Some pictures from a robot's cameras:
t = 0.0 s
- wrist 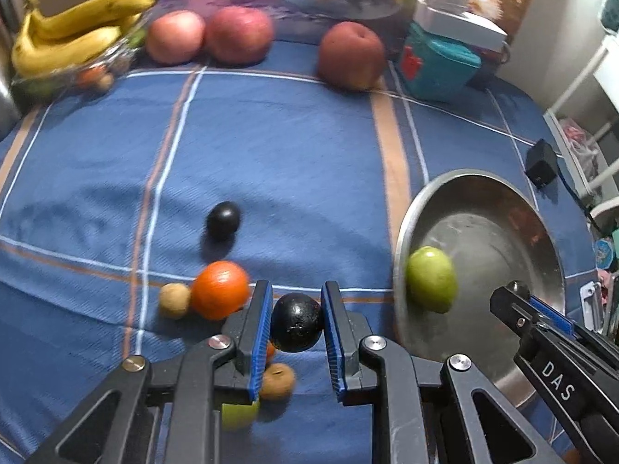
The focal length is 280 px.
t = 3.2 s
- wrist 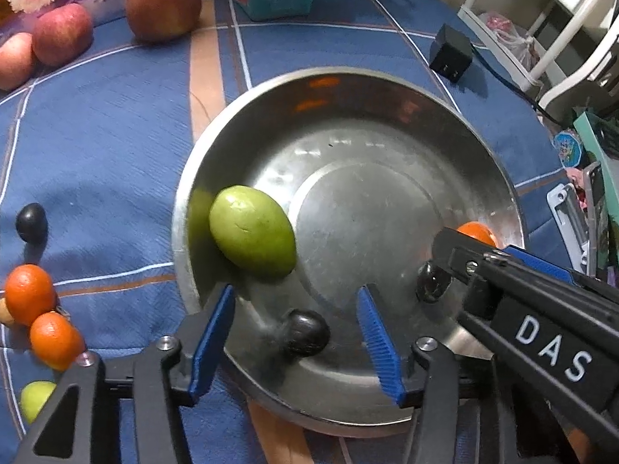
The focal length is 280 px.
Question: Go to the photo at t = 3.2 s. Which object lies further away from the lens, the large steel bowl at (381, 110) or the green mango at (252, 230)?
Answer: Comparing the green mango at (252, 230) and the large steel bowl at (381, 110), the more distant object is the large steel bowl.

